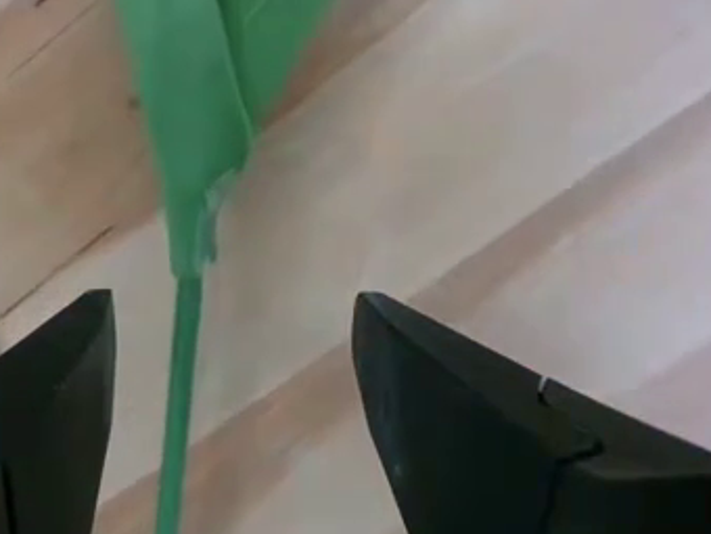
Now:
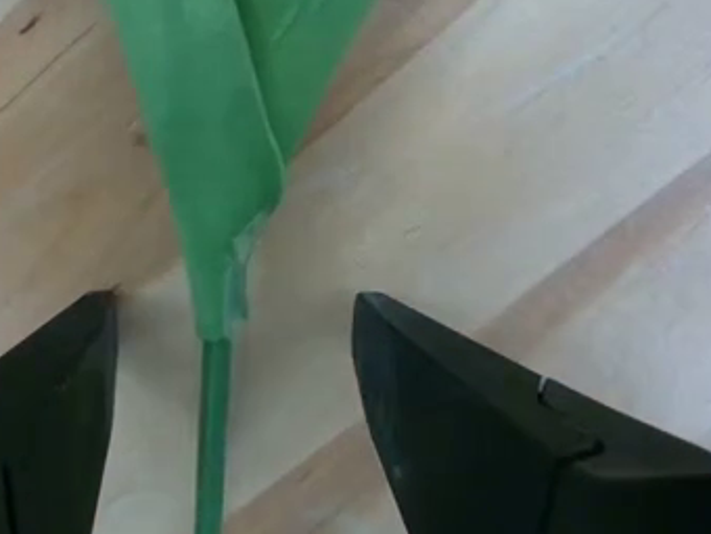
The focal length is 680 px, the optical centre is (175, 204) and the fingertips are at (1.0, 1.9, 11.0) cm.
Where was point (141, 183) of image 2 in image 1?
[133, 139]
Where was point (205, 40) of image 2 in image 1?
[187, 20]
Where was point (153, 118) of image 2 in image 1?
[142, 85]
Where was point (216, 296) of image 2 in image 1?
[189, 240]
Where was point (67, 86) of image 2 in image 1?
[72, 53]
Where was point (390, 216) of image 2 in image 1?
[353, 180]
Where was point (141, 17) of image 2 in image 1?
out of view
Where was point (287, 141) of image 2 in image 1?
[255, 109]
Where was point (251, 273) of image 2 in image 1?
[221, 222]
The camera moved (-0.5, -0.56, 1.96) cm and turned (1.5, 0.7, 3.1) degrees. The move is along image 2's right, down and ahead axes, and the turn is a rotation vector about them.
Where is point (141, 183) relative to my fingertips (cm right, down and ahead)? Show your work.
Match in image 1: (133, 139)
Lens distortion: small
Corrected for the turn = (133, 139) rotated by (-1.5, -0.7, -3.1) degrees = (122, 159)
Parallax in y = 159 − 183 = -24 px
Pixels from centre = 159 − 204 = -45 px
Depth = (focal length × move down − pixels from centre × move ahead) ÷ parallax = (680 × (-0.56) − (-45) × 1.96) ÷ (-24) = (-380.8 − (-88.2)) ÷ (-24) = -292.6 ÷ (-24) = 12.2 cm
Right of the camera = (x − centre x) × depth ÷ focal length = (141 − 175) × 12.2 ÷ 680 = -0.6 cm
Down from the camera = (y − centre y) × depth ÷ focal length = (183 − 204) × 12.2 ÷ 680 = -0.4 cm
From the fingertips = (right, down, depth) − fingertips = (-0.6, -0.4, 12.2) − (1.0, 1.9, 11.0) = (-1.6, -2.3, 1.2) cm
Between the fingers? no
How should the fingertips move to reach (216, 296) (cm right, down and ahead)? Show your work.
Match in image 1: (189, 240)
Lens distortion: small
Corrected for the turn = (189, 240) rotated by (-1.5, -0.7, -3.1) degrees = (183, 257)
Parallax in y = 257 − 296 = -39 px
Pixels from centre = 257 − 204 = 53 px
Depth = (focal length × move down − pixels from centre × move ahead) ÷ parallax = (680 × (-0.56) − 53 × 1.96) ÷ (-39) = (-380.8 − 103.88) ÷ (-39) = -484.68 ÷ (-39) = 12.4 cm
Right of the camera = (x − centre x) × depth ÷ focal length = (216 − 175) × 12.4 ÷ 680 = 0.7 cm
Down from the camera = (y − centre y) × depth ÷ focal length = (296 − 204) × 12.4 ÷ 680 = 1.7 cm
From the fingertips = (right, down, depth) − fingertips = (0.7, 1.7, 12.4) − (1.0, 1.9, 11.0) = (-0.3, -0.2, 1.4) cm
Between the fingers? maybe
